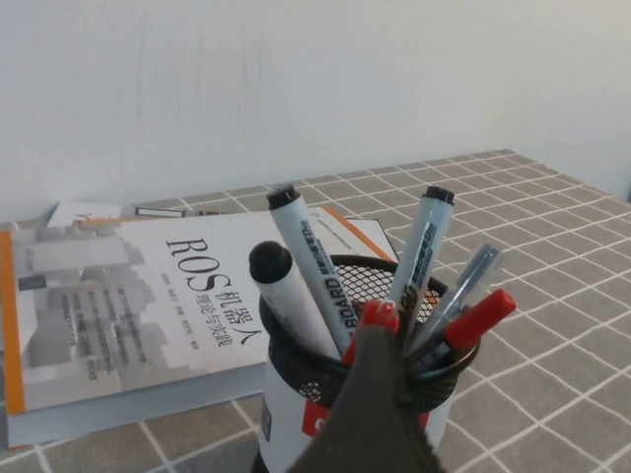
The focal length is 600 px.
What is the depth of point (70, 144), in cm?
50.3
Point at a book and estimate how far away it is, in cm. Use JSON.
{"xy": [132, 322], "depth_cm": 34.3}
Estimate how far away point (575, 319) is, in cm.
44.7
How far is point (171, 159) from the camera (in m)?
0.56
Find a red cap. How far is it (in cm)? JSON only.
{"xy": [467, 329], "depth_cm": 20.9}
